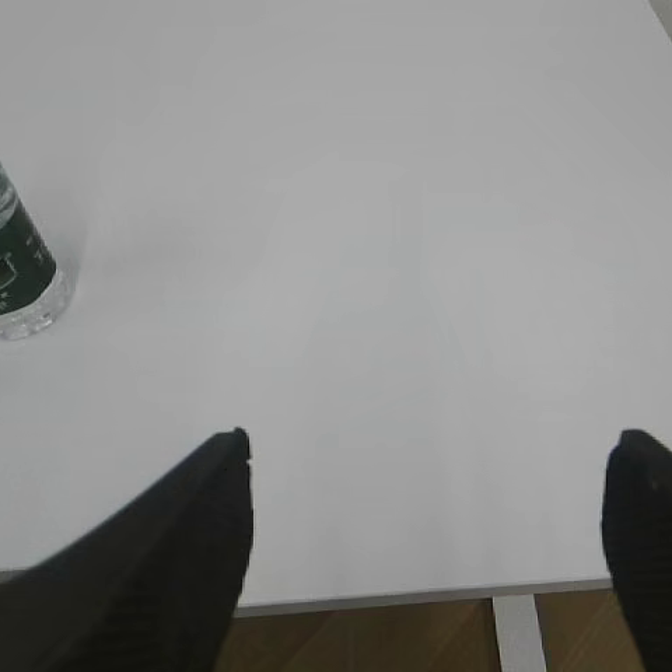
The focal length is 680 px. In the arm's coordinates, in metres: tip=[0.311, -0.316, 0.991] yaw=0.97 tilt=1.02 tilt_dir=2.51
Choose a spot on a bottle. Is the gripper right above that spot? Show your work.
Bottle: pixel (25, 290)
Spot straight below the gripper: (396, 652)
Offset right in the image ≈ -0.208 m
Offset up in the image ≈ 0.183 m
Image right, in the arm's axes = (cos(yaw), sin(yaw)) = (cos(0.97), sin(0.97)) = (0.565, 0.825)
Image up, in the arm's axes = (-sin(yaw), cos(yaw)) = (-0.825, 0.565)
Move = offset right × image right + offset up × image up = -0.208 × (0.565, 0.825) + 0.183 × (-0.825, 0.565) = (-0.268, -0.068) m
Target = tip + move = (0.311, -0.316) + (-0.268, -0.068) = (0.043, -0.384) m
Distance to move = √((-0.268)² + (-0.068)²) = 0.276 m
Lined up (within 0.02 m)? 0.276 ≥ 0.02, so no
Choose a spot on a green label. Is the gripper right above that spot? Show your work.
Green label: pixel (16, 259)
Spot straight below the gripper: (396, 652)
Offset right in the image ≈ -0.206 m
Offset up in the image ≈ 0.189 m
Image right, in the arm's axes = (cos(yaw), sin(yaw)) = (cos(0.97), sin(0.97)) = (0.565, 0.825)
Image up, in the arm's axes = (-sin(yaw), cos(yaw)) = (-0.825, 0.565)
Move = offset right × image right + offset up × image up = -0.206 × (0.565, 0.825) + 0.189 × (-0.825, 0.565) = (-0.272, -0.063) m
Target = tip + move = (0.311, -0.316) + (-0.272, -0.063) = (0.039, -0.379) m
Distance to move = √((-0.272)² + (-0.063)²) = 0.279 m
Lined up (within 0.02 m)? 0.279 ≥ 0.02, so no
